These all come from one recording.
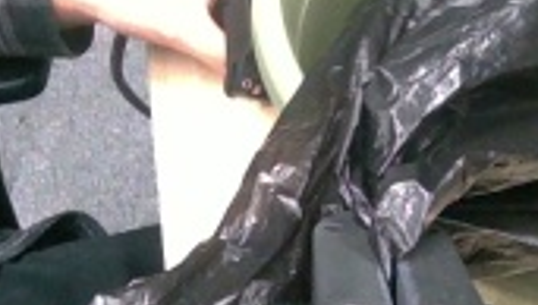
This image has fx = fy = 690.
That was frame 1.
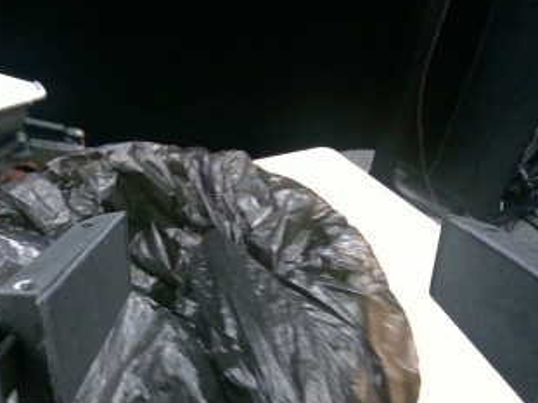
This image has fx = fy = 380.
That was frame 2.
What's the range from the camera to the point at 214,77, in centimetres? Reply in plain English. 121.0 centimeters, roughly.
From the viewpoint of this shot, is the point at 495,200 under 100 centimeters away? nope
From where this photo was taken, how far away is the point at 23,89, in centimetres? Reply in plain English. Close to 30.2 centimeters.
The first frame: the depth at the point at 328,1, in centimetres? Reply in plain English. Roughly 24.7 centimeters.
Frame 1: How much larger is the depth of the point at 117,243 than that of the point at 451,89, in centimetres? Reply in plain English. Close to 40.4 centimeters.
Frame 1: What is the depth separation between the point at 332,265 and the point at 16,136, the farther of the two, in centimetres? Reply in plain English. 124.4 centimeters more distance.
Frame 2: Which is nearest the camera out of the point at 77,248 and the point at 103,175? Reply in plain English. It's the point at 77,248.
